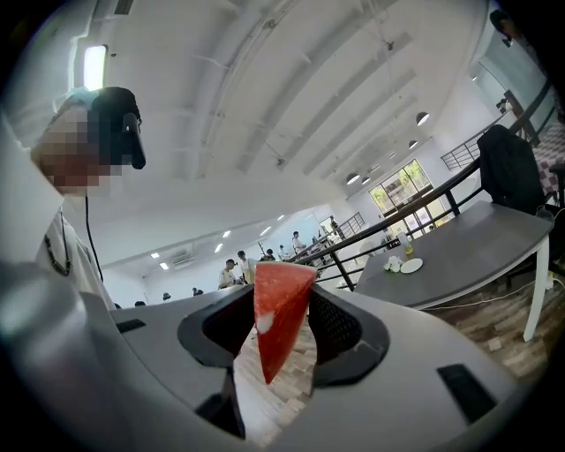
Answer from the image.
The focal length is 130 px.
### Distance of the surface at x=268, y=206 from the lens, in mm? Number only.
3547

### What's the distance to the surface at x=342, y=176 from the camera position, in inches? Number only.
262.7

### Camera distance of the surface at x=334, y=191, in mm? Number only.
6621

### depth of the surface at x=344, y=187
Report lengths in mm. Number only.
7303

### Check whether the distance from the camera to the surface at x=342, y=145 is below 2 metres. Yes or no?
no

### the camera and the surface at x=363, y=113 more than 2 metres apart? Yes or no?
yes

